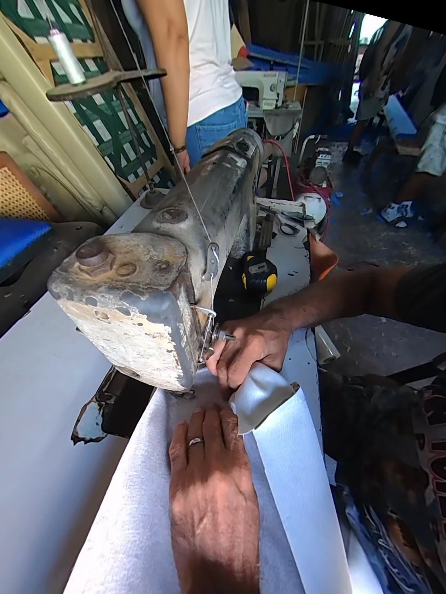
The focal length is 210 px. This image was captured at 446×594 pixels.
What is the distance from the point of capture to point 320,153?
1574 mm

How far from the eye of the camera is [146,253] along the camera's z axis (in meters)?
0.13

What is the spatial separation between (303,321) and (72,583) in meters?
0.35

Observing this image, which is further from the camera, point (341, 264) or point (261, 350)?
point (341, 264)

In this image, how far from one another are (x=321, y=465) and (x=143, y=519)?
0.629ft

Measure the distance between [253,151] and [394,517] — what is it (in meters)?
0.55

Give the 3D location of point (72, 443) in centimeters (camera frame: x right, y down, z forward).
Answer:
(-19.0, 18.5, 26.1)

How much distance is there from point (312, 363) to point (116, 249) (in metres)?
0.31

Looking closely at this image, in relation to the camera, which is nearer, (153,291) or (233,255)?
(153,291)

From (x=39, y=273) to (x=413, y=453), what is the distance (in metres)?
0.82

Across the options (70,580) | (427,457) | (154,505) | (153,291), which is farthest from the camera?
(427,457)

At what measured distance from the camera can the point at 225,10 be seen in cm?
64.6

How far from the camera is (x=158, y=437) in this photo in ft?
0.79

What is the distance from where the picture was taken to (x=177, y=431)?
9.26 inches

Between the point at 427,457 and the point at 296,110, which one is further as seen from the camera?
the point at 296,110

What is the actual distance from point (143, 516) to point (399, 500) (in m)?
0.33

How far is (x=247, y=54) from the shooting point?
161.2 centimetres

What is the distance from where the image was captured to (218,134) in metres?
0.77

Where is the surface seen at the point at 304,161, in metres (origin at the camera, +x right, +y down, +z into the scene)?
(0.758, -1.255, 1.923)

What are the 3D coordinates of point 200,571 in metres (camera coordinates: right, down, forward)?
(-0.017, 0.212, 0.160)

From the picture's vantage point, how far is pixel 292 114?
1.64 m

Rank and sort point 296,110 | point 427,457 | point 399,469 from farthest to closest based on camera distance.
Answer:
1. point 296,110
2. point 399,469
3. point 427,457

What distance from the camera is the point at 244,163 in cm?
28.9
